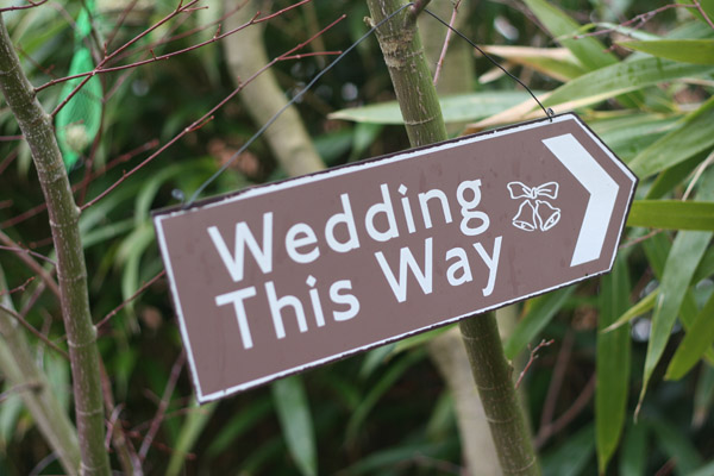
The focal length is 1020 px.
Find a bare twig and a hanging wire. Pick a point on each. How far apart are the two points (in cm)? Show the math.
Bare twig: pixel (207, 114), depth ~ 58.0 cm
Hanging wire: pixel (495, 62), depth ~ 54.2 cm
Gap in the image plane ~ 16.1 cm
Depth gap = 58.0 - 54.2 = 3.8 cm
Distance = sqrt(gap in the image plane**2 + depth gap**2) = sqrt(16.1**2 + 3.8**2) = 16.5 cm
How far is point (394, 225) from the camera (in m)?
0.516
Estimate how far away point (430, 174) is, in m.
0.524
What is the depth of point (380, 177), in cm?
51.4
